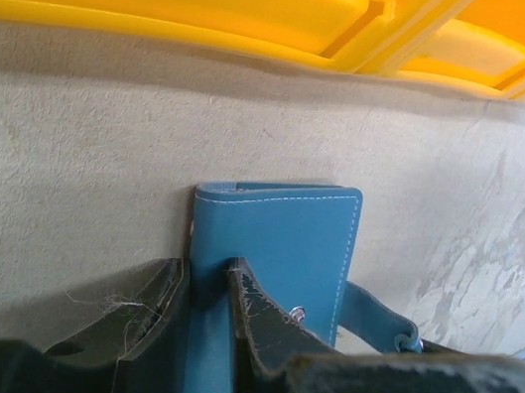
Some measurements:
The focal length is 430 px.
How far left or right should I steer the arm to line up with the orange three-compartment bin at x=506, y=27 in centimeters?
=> Right: 11.9 cm
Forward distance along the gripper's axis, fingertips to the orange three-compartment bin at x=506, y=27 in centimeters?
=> 8.4 cm
